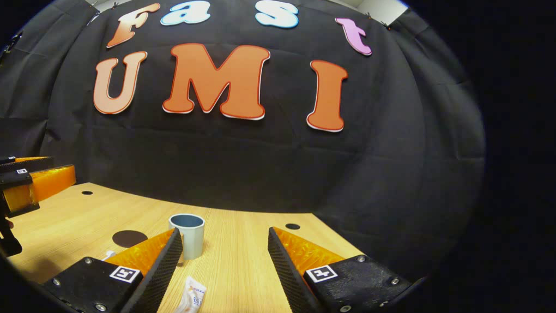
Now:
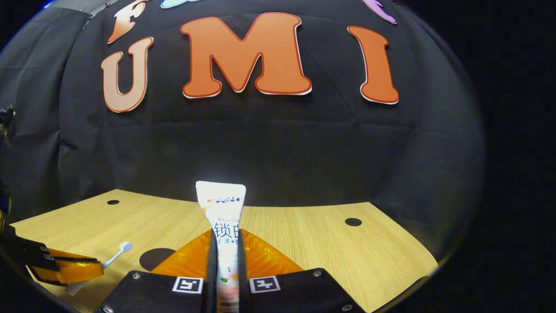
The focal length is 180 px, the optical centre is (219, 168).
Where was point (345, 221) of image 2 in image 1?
[286, 225]
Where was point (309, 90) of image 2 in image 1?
[262, 116]
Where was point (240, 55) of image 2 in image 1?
[213, 82]
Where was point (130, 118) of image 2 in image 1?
[113, 120]
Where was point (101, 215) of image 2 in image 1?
[75, 203]
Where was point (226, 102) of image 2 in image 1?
[195, 118]
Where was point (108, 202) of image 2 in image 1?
[82, 192]
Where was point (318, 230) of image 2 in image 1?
[258, 229]
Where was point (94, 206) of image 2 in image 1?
[70, 194]
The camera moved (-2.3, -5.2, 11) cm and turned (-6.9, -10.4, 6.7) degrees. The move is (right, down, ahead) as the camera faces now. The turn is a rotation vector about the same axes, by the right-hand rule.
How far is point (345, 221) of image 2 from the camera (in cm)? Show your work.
Same point in image 1: (286, 225)
Lens distortion: too large to triangulate
Estimated depth ~ 40.2 cm
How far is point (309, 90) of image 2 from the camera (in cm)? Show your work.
Same point in image 1: (262, 116)
Lens distortion: too large to triangulate
Estimated depth ~ 39.8 cm
